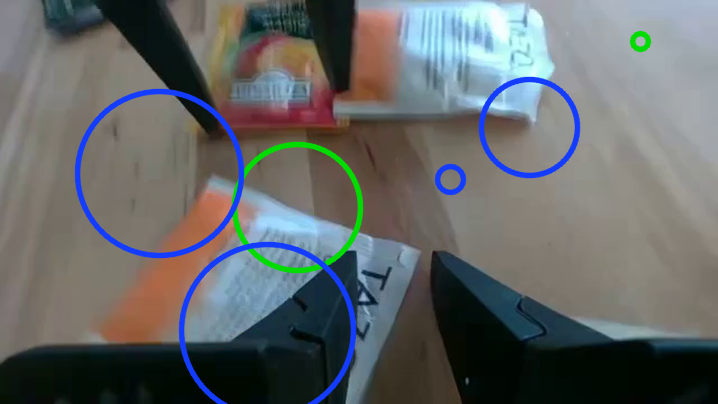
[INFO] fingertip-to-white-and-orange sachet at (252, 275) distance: 4.5 cm
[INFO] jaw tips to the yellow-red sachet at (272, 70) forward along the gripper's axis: 6.4 cm
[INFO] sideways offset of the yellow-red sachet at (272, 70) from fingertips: Left: 4.9 cm
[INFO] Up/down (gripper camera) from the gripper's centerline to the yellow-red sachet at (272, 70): Up
